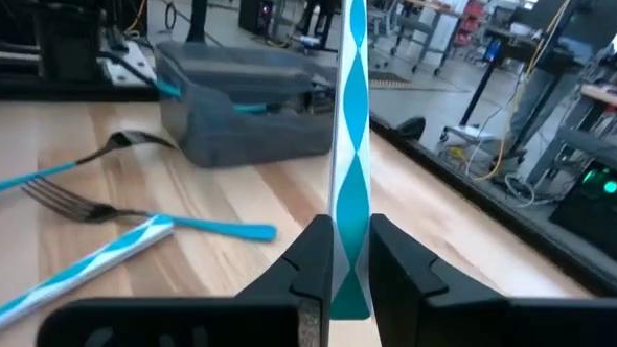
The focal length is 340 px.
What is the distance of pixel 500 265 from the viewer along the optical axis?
1.031 ft

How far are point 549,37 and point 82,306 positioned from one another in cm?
307.6

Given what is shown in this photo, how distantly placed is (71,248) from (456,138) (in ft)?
11.102

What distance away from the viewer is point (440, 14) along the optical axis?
4818mm

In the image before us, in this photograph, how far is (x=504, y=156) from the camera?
2.901 m

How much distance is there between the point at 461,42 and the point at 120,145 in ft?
18.347

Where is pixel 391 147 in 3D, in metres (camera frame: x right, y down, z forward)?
(0.121, -0.037, 0.491)

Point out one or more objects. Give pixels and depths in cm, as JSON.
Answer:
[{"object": "teal-and-white striped handle", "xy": [350, 107], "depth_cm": 11.6}]

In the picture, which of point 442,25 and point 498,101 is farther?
point 442,25

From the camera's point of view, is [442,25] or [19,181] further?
[442,25]

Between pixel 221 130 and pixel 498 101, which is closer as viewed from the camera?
pixel 221 130

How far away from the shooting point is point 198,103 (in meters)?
0.296

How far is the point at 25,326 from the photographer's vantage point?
0.584ft

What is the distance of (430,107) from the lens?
382.2 cm

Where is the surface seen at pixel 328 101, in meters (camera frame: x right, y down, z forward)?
(0.024, -0.082, 0.391)

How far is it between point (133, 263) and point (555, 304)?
0.790 ft

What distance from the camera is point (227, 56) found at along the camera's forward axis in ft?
1.442

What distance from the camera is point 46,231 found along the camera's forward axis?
231 mm
